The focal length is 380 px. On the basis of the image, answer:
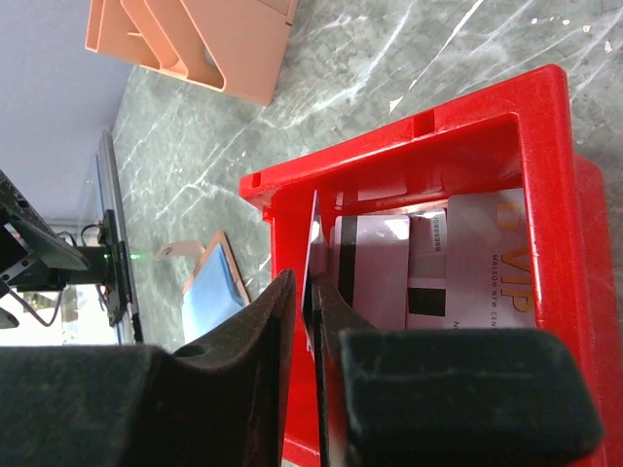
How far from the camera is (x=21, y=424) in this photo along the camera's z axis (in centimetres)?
3.1

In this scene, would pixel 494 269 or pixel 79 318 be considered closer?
pixel 494 269

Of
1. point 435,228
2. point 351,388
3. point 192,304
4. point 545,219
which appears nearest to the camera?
point 351,388

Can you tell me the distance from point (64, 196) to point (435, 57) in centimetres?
90.8

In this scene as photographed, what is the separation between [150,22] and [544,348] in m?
0.44

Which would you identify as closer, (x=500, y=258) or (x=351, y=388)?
(x=351, y=388)

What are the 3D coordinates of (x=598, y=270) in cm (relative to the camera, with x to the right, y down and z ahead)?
(9.6, 1.4, 12.9)

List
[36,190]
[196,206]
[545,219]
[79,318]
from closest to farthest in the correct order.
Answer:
[545,219] < [196,206] < [36,190] < [79,318]

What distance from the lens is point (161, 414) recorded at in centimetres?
3.7

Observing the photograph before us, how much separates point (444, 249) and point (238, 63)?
20.8 cm

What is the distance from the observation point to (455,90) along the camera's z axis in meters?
0.19

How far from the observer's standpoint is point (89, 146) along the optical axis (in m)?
0.77

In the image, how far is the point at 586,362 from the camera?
0.08 m

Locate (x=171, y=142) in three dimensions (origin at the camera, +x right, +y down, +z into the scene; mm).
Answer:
(-184, -111, 478)

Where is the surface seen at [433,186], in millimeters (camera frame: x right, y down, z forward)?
(48, -19, 161)

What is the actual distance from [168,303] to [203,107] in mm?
229

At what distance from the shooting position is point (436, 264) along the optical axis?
0.18 metres

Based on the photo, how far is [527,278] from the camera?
0.493ft

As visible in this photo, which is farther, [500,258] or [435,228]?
[435,228]

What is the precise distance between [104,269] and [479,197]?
616 mm

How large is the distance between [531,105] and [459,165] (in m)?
0.04

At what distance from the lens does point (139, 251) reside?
1.803 ft

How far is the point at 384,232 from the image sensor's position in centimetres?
19.5
